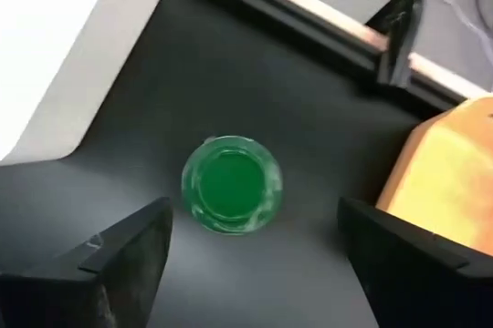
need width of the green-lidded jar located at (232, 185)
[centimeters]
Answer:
approximately 4.6 centimeters
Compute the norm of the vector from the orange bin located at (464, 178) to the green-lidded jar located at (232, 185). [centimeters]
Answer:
approximately 22.1 centimeters
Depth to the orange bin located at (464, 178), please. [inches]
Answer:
approximately 9.6 inches
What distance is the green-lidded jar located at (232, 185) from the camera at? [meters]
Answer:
approximately 0.133 meters
